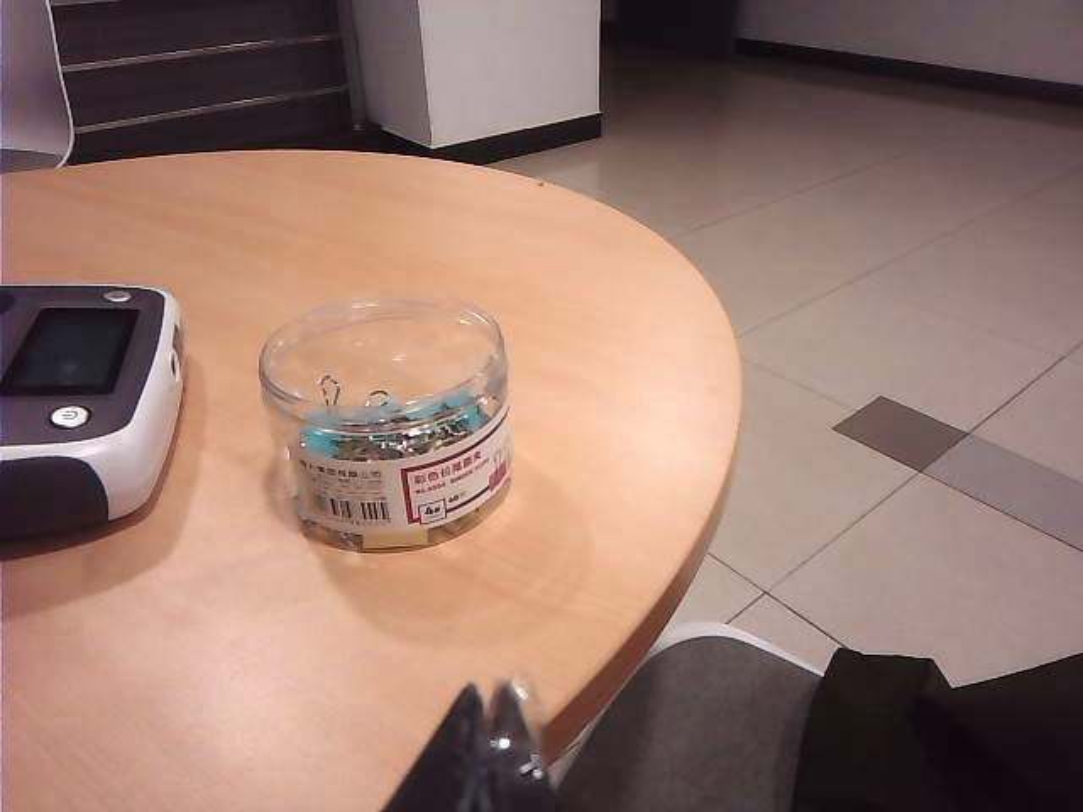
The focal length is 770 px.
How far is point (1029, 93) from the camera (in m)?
3.912
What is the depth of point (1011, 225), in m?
2.531
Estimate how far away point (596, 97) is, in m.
3.415
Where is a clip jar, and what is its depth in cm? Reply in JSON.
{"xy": [386, 425], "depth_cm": 28.0}
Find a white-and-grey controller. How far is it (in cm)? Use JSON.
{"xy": [78, 408], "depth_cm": 31.4}
